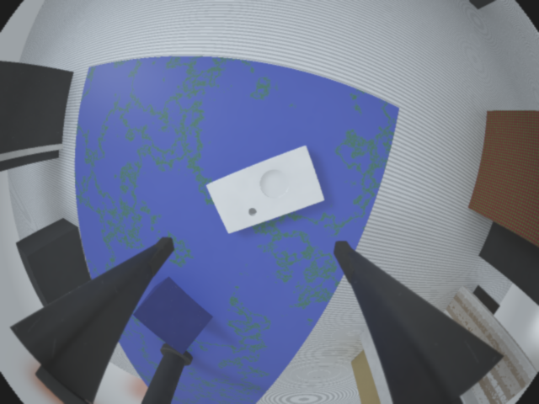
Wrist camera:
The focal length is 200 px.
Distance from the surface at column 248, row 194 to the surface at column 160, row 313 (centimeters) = 25.8
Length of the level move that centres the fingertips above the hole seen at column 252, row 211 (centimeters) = 2.2
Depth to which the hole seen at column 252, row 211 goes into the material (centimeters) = 0.7
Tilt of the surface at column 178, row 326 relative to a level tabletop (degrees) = 54
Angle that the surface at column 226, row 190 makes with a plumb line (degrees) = 90
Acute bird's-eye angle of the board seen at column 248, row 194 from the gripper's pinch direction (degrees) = 22
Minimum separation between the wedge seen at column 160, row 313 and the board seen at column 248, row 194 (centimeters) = 15.8
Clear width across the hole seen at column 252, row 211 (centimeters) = 1.1
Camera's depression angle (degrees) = 74
